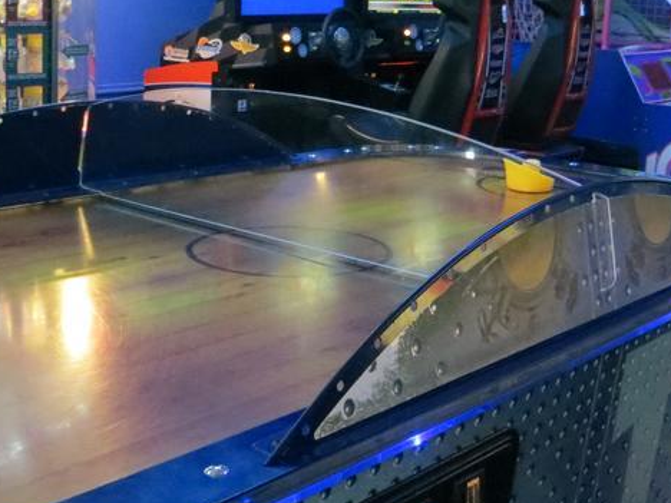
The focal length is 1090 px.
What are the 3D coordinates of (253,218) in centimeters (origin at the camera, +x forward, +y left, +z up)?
(180, 13, 6)

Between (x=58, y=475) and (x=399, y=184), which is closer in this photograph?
(x=58, y=475)

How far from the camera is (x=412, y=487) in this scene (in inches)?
39.8

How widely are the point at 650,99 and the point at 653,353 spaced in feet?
14.5

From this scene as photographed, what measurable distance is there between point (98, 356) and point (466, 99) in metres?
3.44

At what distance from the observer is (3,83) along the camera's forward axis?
3.85 metres

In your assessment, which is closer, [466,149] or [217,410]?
[217,410]

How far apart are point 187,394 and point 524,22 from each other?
211 inches

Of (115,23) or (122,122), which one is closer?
(122,122)

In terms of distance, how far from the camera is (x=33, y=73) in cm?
391

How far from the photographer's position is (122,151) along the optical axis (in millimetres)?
1931

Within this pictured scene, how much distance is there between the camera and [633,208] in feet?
4.42

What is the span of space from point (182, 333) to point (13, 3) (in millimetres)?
2874

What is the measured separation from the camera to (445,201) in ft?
6.61

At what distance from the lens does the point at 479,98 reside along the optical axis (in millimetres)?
4463

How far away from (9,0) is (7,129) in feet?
7.40

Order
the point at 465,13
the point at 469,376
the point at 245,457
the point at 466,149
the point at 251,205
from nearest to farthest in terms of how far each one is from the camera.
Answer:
1. the point at 245,457
2. the point at 469,376
3. the point at 251,205
4. the point at 466,149
5. the point at 465,13

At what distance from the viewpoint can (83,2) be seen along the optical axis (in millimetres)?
4144

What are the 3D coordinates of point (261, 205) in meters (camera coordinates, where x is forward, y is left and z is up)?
(1.90, 0.13, 0.08)

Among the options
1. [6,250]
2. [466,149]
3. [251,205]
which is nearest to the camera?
[6,250]

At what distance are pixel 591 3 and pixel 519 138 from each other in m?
0.71

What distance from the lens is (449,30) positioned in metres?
4.48

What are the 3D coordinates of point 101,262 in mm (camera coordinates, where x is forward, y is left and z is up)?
(1505, 316, -14)
